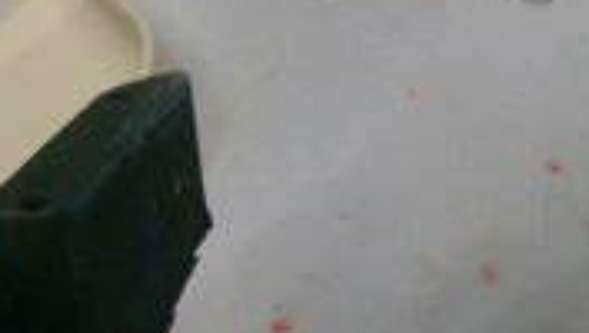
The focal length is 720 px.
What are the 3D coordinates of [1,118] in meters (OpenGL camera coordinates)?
(-0.082, 0.014, -0.222)

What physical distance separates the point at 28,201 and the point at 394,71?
12.1 cm

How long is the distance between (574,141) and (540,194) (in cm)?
1.6

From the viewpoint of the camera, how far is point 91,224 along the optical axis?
0.081m

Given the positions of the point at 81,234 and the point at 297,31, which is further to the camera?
the point at 297,31

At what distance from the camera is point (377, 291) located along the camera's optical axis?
0.507 feet

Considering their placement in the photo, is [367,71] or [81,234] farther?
[367,71]

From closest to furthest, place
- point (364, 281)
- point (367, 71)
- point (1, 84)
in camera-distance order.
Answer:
point (364, 281) → point (367, 71) → point (1, 84)

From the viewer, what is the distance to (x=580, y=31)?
0.566ft

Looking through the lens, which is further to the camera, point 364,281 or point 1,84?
point 1,84

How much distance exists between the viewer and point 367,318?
0.152 meters

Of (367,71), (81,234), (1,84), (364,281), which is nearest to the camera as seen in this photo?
(81,234)

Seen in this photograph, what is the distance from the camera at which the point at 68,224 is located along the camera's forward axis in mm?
77

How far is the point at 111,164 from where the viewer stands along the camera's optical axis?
0.286 ft

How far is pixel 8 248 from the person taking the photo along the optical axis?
0.078 m

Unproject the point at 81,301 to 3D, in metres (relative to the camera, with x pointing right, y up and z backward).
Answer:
(-0.022, -0.014, -0.079)

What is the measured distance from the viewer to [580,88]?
0.538 feet

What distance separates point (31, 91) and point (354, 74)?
0.098 m

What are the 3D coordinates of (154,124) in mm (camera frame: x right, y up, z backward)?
(-18, 5, -99)

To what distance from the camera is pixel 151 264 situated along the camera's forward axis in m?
0.095

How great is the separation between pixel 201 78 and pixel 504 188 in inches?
3.65

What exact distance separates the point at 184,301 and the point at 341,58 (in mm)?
74

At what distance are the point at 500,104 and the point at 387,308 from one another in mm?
56
